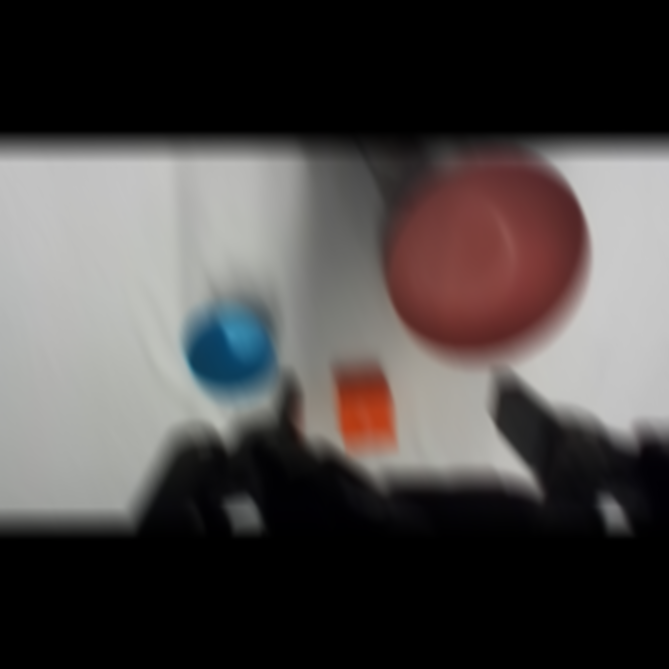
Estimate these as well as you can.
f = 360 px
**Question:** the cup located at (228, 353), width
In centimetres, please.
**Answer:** I'd estimate 8.6 centimeters.

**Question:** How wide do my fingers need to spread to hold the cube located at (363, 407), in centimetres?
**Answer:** roughly 5.4 centimeters

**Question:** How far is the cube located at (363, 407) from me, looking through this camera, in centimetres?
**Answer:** Its depth is about 36.2 centimeters.

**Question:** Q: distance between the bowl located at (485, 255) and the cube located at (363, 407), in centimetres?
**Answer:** I'd say 19.9 centimeters.

